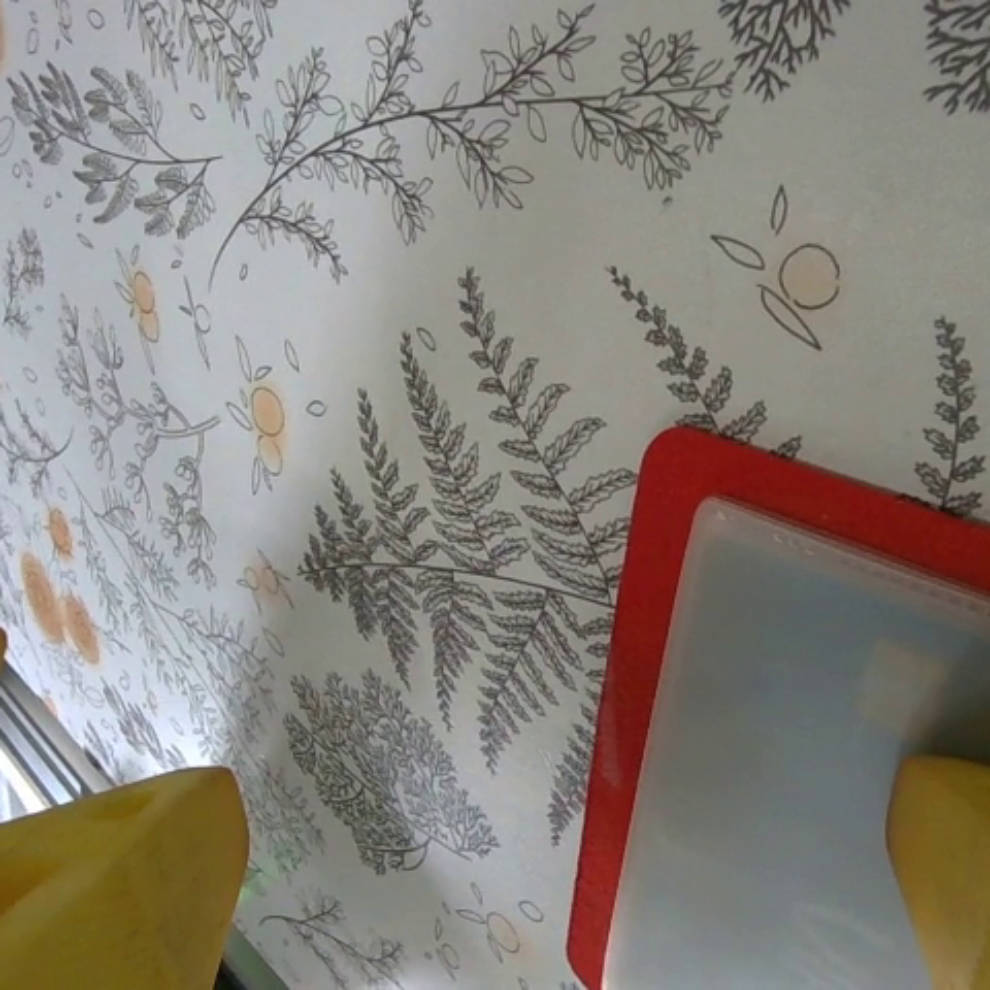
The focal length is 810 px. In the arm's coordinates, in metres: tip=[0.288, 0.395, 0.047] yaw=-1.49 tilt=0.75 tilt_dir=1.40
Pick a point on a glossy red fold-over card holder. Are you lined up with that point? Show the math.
Glossy red fold-over card holder: pixel (615, 681)
Where the gripper would land, going straight down: (693, 710)
Gap right in the picture ≈ -0.014 m
Gap up in the picture ≈ -0.002 m
Picture right, in the arm's axes = (cos(yaw), sin(yaw)) = (cos(-1.49), sin(-1.49)) = (0.081, -0.997)
Picture up, in the arm's axes = (-sin(yaw), cos(yaw)) = (0.997, 0.081)
Move = gap right · picture right + gap up · picture up = -0.014 · (0.081, -0.997) + (-0.002) · (0.997, 0.081) = (-0.003, 0.014) m
Target = tip + move = (0.288, 0.395) + (-0.003, 0.014) = (0.285, 0.409) m
Length of the move = √((-0.003)² + 0.014²) = 0.014 m
Lined up (within 0.02 m)? 0.014 < 0.02, so yes
